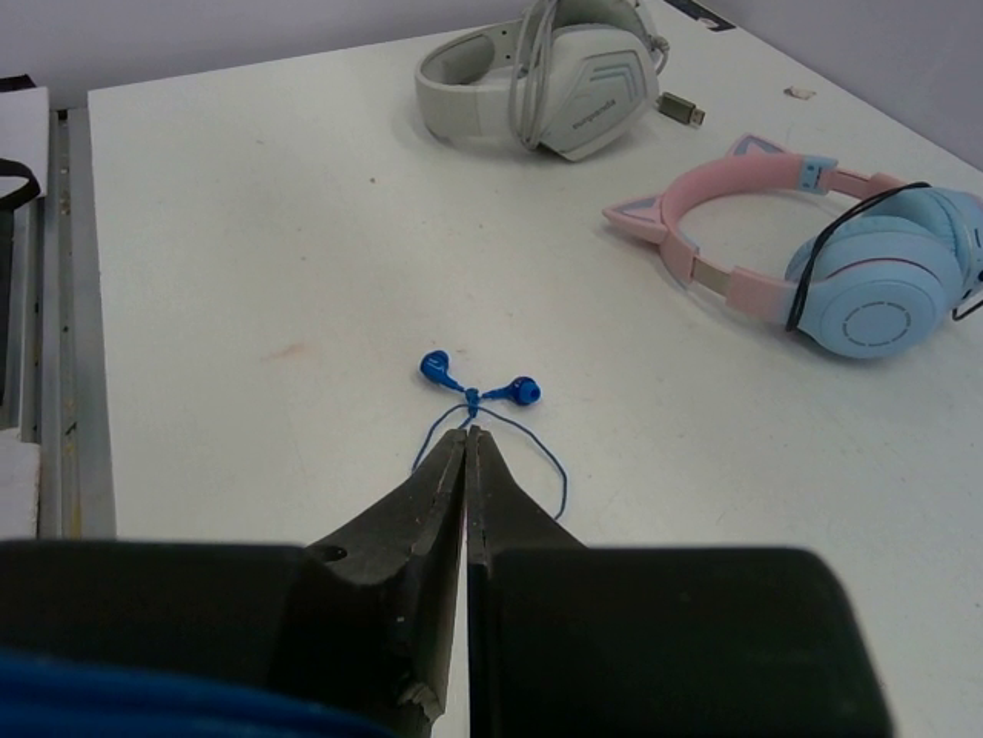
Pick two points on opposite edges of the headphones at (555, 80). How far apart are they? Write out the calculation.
Actual size ≈ 19.4 cm
Edges: (417, 80), (656, 80)
Size in pixels = 656 - 417 = 239 px
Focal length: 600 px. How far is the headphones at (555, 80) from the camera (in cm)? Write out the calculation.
Depth = focal length × actual size / size in pixels = 600 × 19.4 / 239 = 48.7 cm
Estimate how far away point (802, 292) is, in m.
0.345
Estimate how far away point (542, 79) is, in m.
0.449
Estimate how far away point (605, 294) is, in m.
0.410
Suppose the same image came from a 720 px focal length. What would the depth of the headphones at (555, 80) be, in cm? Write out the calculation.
Depth = focal length × actual size / size in pixels = 720 × 19.4 / 239 = 58.4 cm
